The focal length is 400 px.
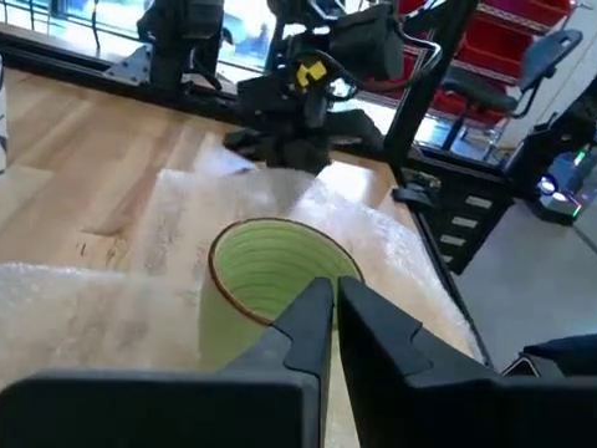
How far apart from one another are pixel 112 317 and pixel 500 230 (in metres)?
2.456

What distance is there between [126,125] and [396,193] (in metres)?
0.380

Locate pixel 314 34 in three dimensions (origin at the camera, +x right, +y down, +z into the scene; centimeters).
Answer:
(1.7, -20.3, 43.3)

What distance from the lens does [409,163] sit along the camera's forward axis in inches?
26.15

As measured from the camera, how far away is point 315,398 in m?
0.035

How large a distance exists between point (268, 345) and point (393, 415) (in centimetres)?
2.3

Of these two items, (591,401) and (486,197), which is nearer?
(591,401)

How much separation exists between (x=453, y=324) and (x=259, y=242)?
242 mm

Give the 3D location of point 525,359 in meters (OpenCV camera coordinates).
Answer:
(0.171, 0.102, 0.300)

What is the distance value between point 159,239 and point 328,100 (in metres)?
0.232

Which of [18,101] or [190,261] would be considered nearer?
[190,261]

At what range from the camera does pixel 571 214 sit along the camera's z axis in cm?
262.1

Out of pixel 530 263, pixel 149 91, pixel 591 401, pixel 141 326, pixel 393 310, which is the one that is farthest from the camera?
pixel 530 263

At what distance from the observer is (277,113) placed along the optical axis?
41.9 centimetres

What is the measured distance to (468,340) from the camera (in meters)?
0.375

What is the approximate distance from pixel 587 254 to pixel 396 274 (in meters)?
2.583

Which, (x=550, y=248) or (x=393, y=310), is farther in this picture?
(x=550, y=248)

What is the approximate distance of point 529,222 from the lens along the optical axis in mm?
2564

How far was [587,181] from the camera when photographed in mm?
2671

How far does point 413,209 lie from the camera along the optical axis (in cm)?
56.8

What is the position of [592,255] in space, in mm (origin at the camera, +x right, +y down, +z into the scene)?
(1783, 193, 2414)

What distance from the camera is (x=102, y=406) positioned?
0.036 meters

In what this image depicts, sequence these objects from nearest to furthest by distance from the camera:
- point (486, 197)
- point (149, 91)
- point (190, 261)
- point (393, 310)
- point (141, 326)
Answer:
point (393, 310)
point (141, 326)
point (190, 261)
point (149, 91)
point (486, 197)
